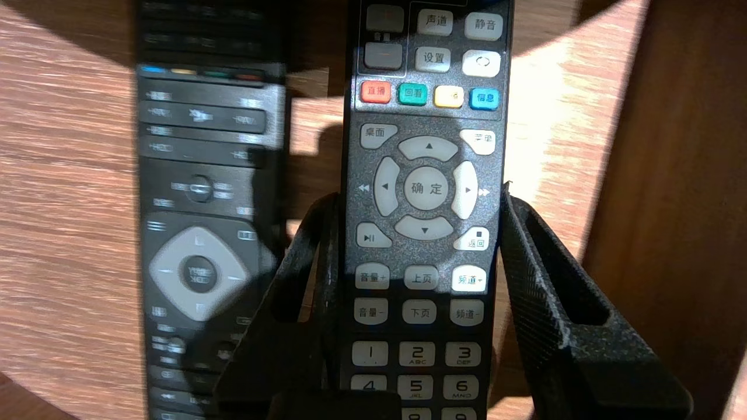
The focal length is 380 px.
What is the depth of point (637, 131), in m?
0.12
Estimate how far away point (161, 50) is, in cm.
11.3
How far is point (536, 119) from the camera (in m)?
0.13
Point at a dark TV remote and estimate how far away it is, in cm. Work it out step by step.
Pixel: (429, 47)
Edges: (345, 204), (499, 211)
Size in the image = sqrt((499 - 345)**2 + (211 - 204)**2) = 154 px
Real size ~ 3.6 cm
Distance from the camera = focal length * real size / size in the image = 380 * 3.6 / 154 = 8.9 cm
